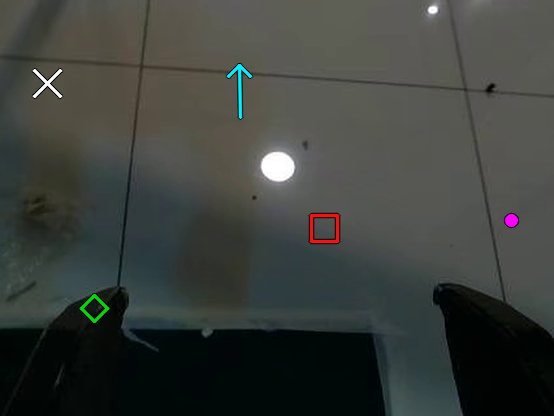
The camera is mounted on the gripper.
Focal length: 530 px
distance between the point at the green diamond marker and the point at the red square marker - 74.8 cm
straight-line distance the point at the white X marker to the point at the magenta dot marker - 79.6 cm
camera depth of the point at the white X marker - 85.9 cm
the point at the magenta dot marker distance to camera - 88.5 cm
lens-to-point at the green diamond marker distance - 9.4 cm
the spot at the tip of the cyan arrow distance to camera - 93.3 cm
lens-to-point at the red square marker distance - 83.4 cm
